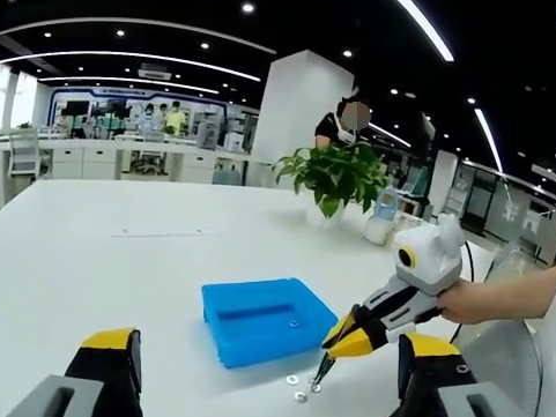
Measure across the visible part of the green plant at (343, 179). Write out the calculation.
Real size ≈ 32.0 cm
Edge pixels: (293, 185), (382, 175)
Apparent size = √((382 - 293)² + (185 - 175)²) = 90 px
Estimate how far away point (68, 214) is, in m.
0.515
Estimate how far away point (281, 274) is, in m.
0.514
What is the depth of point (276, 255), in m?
0.592
